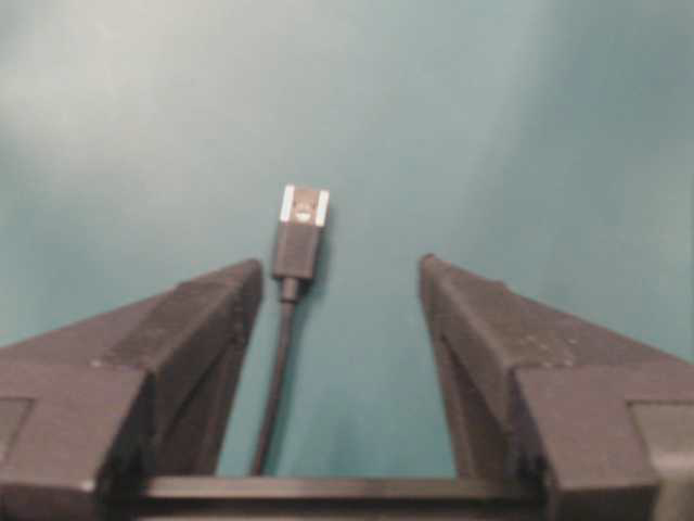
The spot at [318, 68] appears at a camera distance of 27.8 centimeters.
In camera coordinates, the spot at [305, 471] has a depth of 19.9 centimeters.
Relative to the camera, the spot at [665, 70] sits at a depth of 27.2 centimeters.
